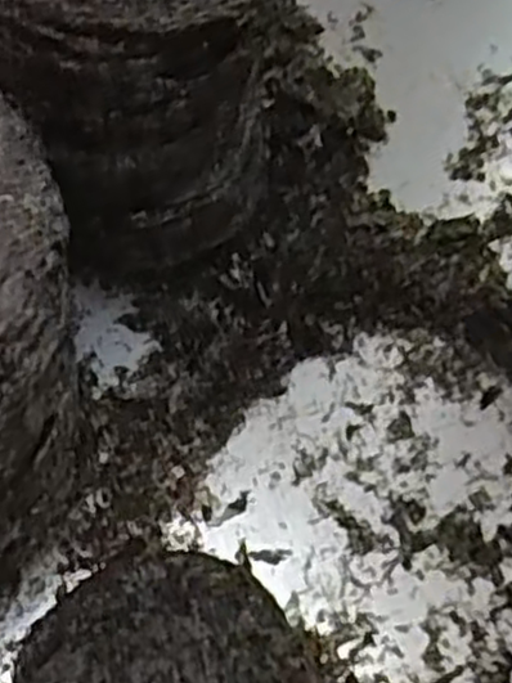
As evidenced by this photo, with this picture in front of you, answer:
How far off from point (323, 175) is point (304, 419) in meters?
0.224

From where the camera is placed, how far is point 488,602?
2.102ft

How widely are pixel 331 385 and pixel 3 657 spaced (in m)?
0.305

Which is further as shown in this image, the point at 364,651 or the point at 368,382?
the point at 368,382

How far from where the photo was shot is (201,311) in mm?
706

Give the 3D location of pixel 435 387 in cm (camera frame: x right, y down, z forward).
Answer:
(13.4, 3.3, 71.0)

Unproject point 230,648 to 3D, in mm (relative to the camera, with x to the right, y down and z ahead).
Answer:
(-19, 193, 589)

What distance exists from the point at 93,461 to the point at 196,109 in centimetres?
26.4

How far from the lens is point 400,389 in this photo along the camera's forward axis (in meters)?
0.706

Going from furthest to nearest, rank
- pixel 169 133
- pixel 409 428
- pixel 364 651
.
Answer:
1. pixel 409 428
2. pixel 364 651
3. pixel 169 133

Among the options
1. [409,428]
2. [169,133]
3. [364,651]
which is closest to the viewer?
[169,133]

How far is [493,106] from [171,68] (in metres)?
0.440

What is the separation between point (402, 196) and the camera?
0.783m

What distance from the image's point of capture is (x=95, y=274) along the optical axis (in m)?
0.699

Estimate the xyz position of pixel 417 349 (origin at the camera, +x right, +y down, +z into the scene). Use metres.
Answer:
(0.123, 0.003, 0.721)

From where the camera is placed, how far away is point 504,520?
67.0 centimetres

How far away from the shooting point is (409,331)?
72.4cm

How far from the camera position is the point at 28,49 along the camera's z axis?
18.74 inches

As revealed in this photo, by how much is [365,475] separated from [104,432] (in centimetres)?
19.3

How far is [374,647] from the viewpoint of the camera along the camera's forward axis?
0.620 m

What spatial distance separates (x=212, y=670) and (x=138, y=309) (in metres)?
0.272

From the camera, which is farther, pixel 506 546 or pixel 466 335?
pixel 466 335
